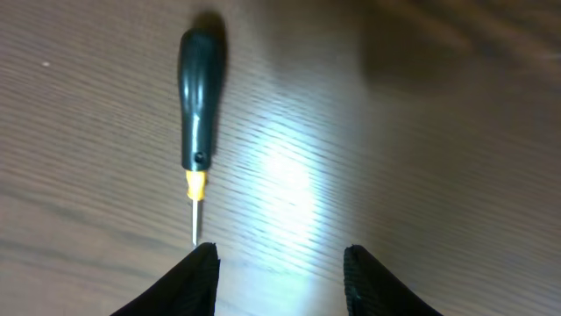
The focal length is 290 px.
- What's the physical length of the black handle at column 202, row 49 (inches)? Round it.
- approximately 3 inches
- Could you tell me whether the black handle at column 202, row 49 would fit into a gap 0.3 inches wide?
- no
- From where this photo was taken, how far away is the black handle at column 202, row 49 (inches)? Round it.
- approximately 5 inches
